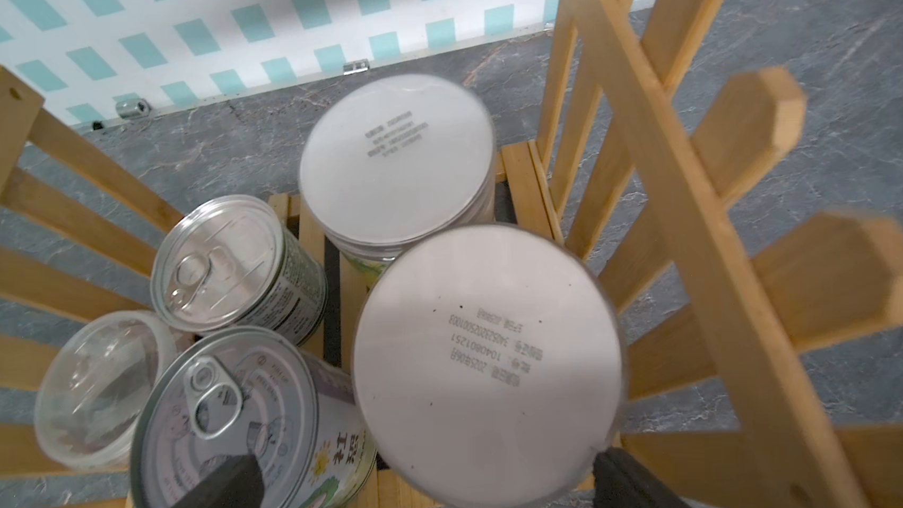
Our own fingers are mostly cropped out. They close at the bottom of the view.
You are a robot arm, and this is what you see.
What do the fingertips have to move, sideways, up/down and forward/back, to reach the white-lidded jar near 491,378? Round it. 2 cm to the right, then 1 cm up, then 2 cm forward
